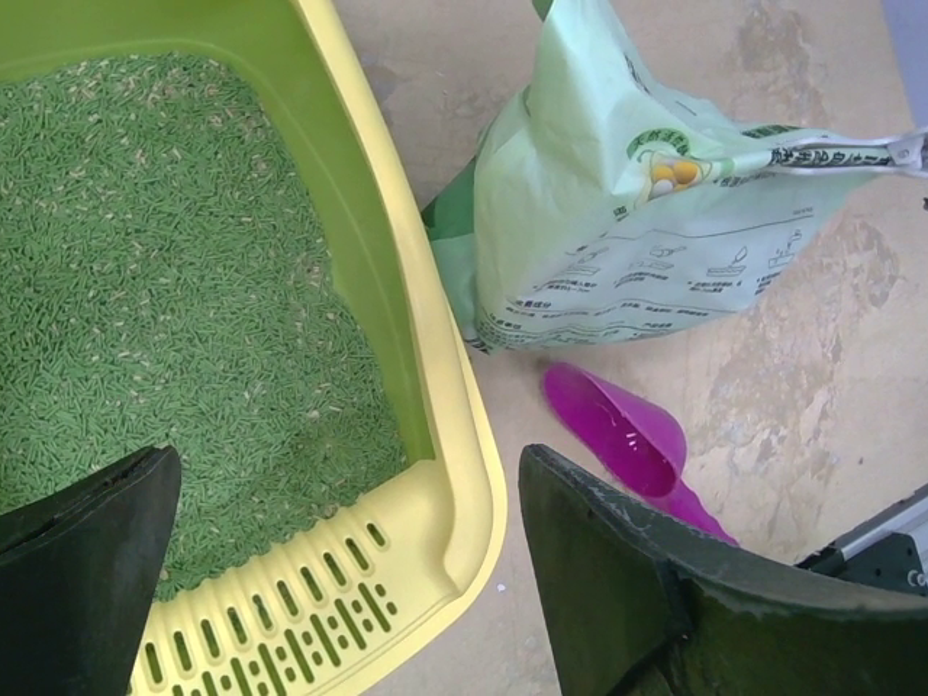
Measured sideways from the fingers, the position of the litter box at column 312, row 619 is 2.2 cm to the left.
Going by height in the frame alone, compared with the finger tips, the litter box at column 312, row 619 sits lower.
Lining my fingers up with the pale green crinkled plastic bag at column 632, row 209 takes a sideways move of 10.0 cm to the right.
